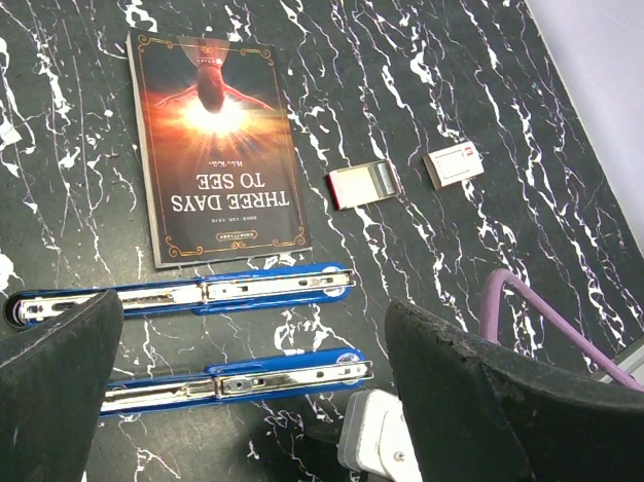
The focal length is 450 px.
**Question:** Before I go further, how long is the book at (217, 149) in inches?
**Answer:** 8.2 inches.

